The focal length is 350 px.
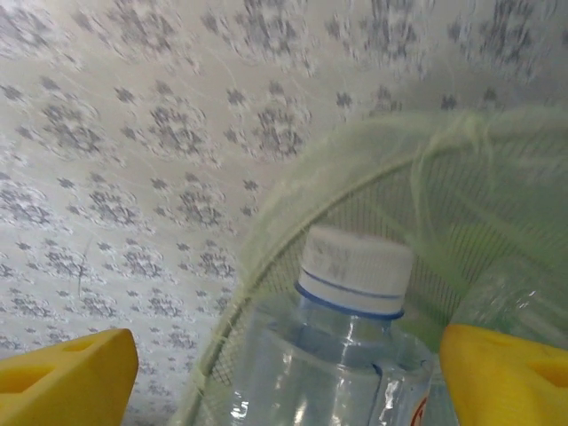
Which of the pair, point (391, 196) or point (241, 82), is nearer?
point (391, 196)

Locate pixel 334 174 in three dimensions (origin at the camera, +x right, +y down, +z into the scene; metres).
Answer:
(0.030, -0.024, 0.214)

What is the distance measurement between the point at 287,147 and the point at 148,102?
0.120 meters

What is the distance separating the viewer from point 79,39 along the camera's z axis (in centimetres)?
24.4

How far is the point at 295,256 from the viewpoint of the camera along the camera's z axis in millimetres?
231

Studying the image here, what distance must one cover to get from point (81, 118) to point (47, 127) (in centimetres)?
3.2

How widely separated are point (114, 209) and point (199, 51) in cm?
18.4

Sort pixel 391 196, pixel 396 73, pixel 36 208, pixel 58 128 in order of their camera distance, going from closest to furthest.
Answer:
1. pixel 391 196
2. pixel 396 73
3. pixel 58 128
4. pixel 36 208

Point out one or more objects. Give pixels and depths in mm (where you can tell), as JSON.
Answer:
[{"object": "bin", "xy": [461, 177], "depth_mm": 181}, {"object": "clear bottle", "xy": [355, 274]}]

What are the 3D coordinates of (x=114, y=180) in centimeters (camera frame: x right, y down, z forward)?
(-16.1, -3.1, 32.4)

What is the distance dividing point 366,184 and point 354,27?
4.79 inches

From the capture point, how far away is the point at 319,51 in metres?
0.253

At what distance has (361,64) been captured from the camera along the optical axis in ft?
0.854

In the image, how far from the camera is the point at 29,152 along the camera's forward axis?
30.2 centimetres

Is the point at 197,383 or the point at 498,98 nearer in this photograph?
the point at 197,383

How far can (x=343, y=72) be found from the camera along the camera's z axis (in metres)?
0.264

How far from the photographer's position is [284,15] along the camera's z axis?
23.8cm

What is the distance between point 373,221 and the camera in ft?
0.715
